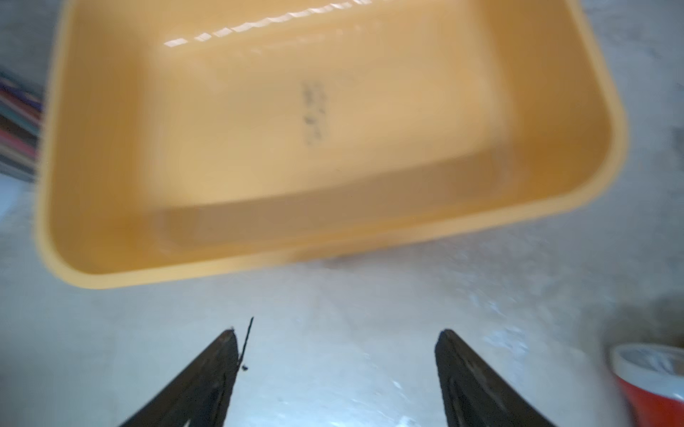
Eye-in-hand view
* **the yellow tray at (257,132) offset from the jaw tips along pointing direction (millimeters):** 174
* **lateral correction for the yellow tray:** left
* **wrist image vertical delta from the tool axis to the yellow tray (millimeters; positive means up):** 48
